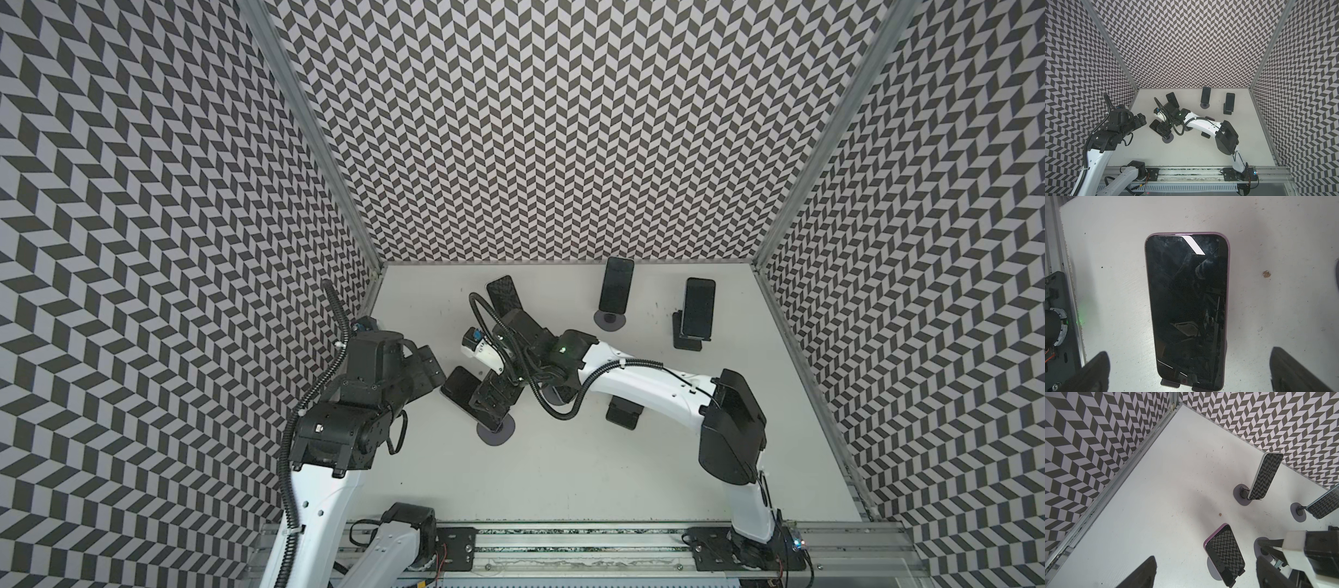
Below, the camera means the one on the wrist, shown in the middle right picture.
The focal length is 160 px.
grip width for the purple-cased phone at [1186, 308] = 0.070 m
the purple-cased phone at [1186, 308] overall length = 0.145 m
